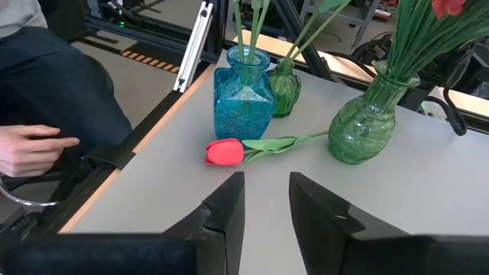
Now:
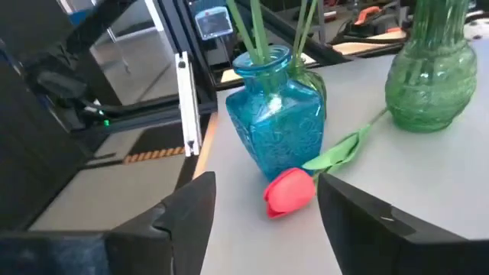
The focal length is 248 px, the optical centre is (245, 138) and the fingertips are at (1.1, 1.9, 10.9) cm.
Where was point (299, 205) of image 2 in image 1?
[227, 163]
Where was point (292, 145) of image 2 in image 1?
[241, 124]
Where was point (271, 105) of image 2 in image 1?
[240, 93]
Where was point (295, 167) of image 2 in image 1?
[237, 139]
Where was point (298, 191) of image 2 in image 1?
[231, 154]
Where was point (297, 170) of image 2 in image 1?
[237, 142]
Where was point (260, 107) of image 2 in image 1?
[232, 90]
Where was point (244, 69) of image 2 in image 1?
[232, 59]
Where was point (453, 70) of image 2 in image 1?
[374, 130]
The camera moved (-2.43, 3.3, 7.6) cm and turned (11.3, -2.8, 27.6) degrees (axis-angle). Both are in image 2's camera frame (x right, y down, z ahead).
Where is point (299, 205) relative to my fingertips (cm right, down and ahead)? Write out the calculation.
In image 1: (227, 163)
Lens distortion: small
Without the rotation = (227, 163) rotated by (-11.3, 2.8, -27.6) degrees = (264, 215)
Shift in x = 264 - 299 = -35 px
Pixels from centre = 264 - 245 = 19 px
Depth = (focal length * move right - pixels from centre * move ahead) / shift = (248 * (-2.43) - 19 * 7.6) / (-35) = (-602.64 - 144.4) / (-35) = -747.04 / (-35) = 21.3 cm
Right of the camera = (x - centre x) * depth / focal length = (299 - 245) * 21.3 / 248 = 4.6 cm
Down from the camera = (y - centre y) * depth / focal length = (205 - 138) * 21.3 / 248 = 5.8 cm
From the fingertips = (right, down, depth) - fingertips = (4.6, 5.8, 21.3) - (1.1, 1.9, 10.9) = (3.5, 3.9, 10.4) cm
Between the fingers? no
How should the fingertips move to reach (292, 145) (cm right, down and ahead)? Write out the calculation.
In image 1: (241, 124)
Lens distortion: small
Without the rotation = (241, 124) rotated by (-11.3, 2.8, -27.6) degrees = (258, 172)
Shift in x = 258 - 292 = -34 px
Pixels from centre = 258 - 245 = 13 px
Depth = (focal length * move right - pixels from centre * move ahead) / shift = (248 * (-2.43) - 13 * 7.6) / (-34) = (-602.64 - 98.8) / (-34) = -701.44 / (-34) = 20.6 cm
Right of the camera = (x - centre x) * depth / focal length = (292 - 245) * 20.6 / 248 = 3.9 cm
Down from the camera = (y - centre y) * depth / focal length = (145 - 138) * 20.6 / 248 = 0.6 cm
From the fingertips = (right, down, depth) - fingertips = (3.9, 0.6, 20.6) - (1.1, 1.9, 10.9) = (2.8, -1.3, 9.7) cm
Between the fingers? no
